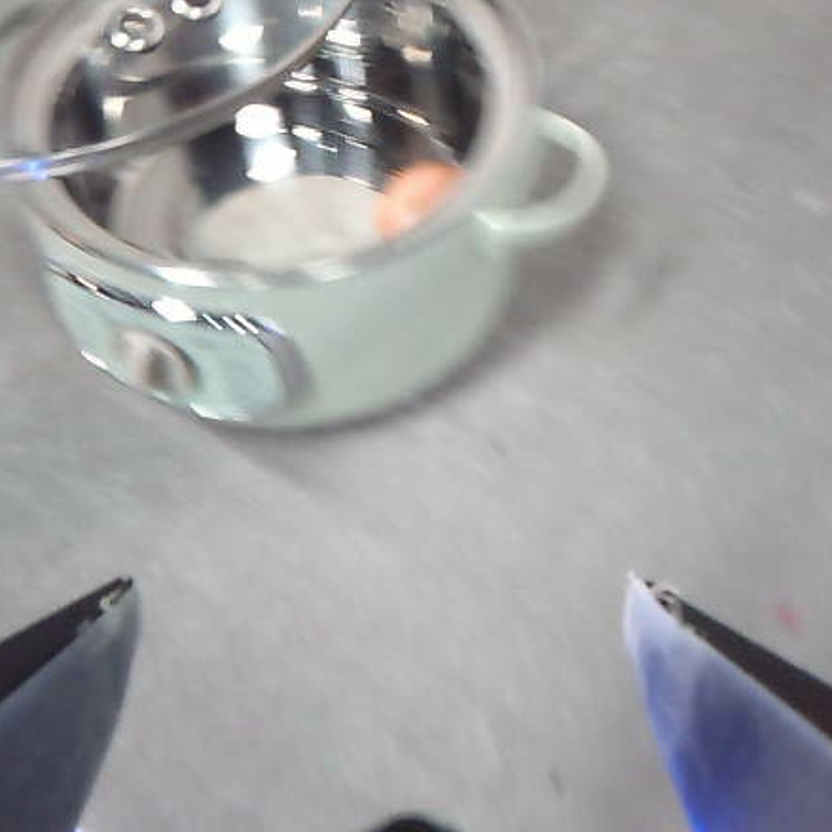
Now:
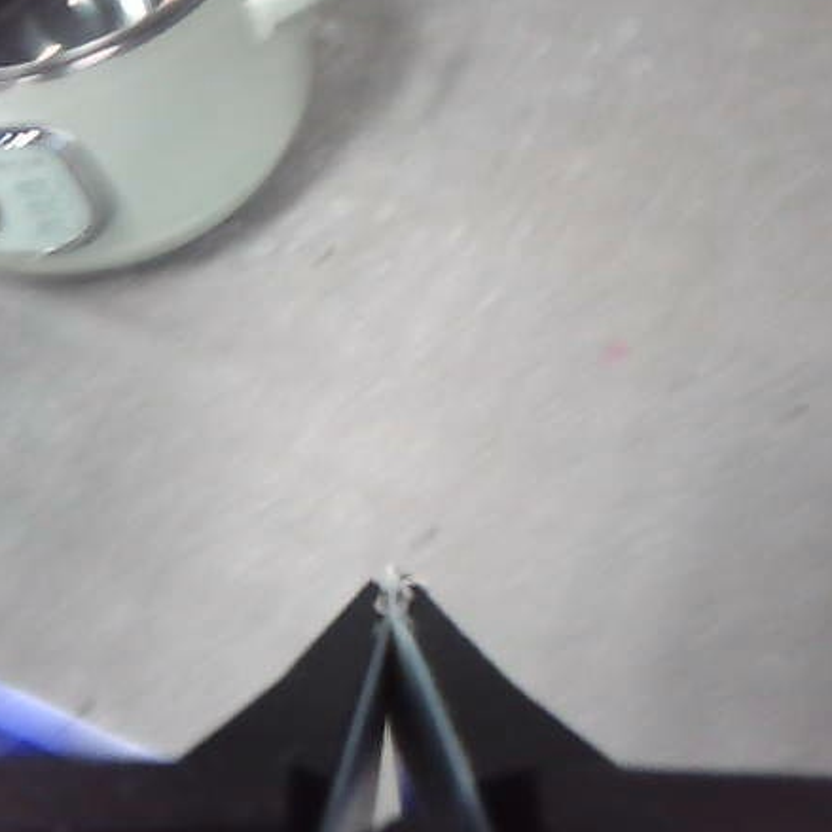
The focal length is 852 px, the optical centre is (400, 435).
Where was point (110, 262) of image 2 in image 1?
[286, 426]
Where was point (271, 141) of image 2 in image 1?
[466, 334]
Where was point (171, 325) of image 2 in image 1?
[329, 492]
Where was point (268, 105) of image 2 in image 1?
[472, 306]
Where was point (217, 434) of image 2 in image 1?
[353, 622]
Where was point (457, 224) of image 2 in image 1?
[635, 442]
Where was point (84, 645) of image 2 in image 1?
[185, 826]
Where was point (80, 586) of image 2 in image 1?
[192, 759]
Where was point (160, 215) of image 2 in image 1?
[345, 397]
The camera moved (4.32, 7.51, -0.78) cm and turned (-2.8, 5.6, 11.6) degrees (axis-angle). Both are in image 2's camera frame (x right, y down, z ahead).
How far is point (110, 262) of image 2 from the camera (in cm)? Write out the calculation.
Same point in image 1: (286, 426)
Lens distortion: small
Without the rotation = (286, 426) rotated by (2.8, -5.6, -11.6) degrees = (197, 416)
Shift in y = 416 - 262 = 154 px
Pixels from centre = 416 - 435 = -19 px
Depth = (focal length * move down - pixels from centre * move ahead) / shift = (852 * 7.51 - (-19) * (-0.78)) / 154 = (6398.52 - 14.82) / 154 = 6383.7 / 154 = 41.5 cm
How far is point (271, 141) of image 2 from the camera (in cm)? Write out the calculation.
Same point in image 1: (466, 334)
Lens distortion: small
Without the rotation = (466, 334) rotated by (2.8, -5.6, -11.6) degrees = (357, 289)
Shift in y = 289 - 141 = 148 px
Pixels from centre = 289 - 435 = -146 px
Depth = (focal length * move down - pixels from centre * move ahead) / shift = (852 * 7.51 - (-146) * (-0.78)) / 148 = (6398.52 - 113.88) / 148 = 6284.64 / 148 = 42.5 cm
